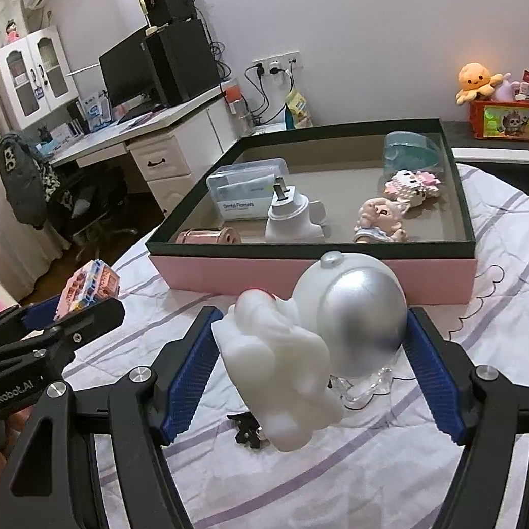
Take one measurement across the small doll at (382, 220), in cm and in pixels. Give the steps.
Real size ~ 3.7 cm
Edges: (358, 219), (401, 221)
Apparent size = sqrt((401 - 358)**2 + (221 - 219)**2) = 43 px
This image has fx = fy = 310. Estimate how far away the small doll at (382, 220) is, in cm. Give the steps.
Depth = focal length * real size / apparent size = 310 * 3.7 / 43 = 26.7 cm
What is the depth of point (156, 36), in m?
1.018
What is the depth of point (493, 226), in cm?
25.8
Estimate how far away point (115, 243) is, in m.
1.854
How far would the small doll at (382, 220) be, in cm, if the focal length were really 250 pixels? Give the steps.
Depth = focal length * real size / apparent size = 250 * 3.7 / 43 = 21.5 cm
